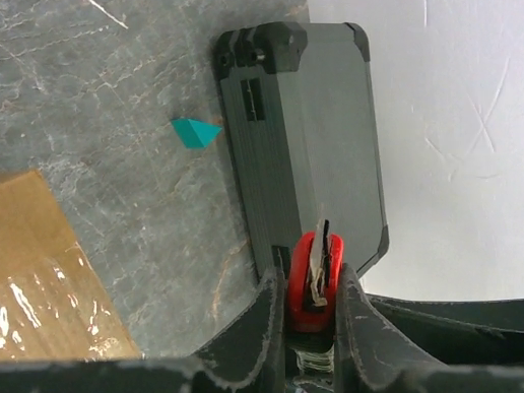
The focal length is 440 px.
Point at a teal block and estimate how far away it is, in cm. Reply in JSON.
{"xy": [197, 132], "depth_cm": 43.5}
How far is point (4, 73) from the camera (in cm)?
30.5
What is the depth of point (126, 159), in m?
0.393
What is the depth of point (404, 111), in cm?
69.3
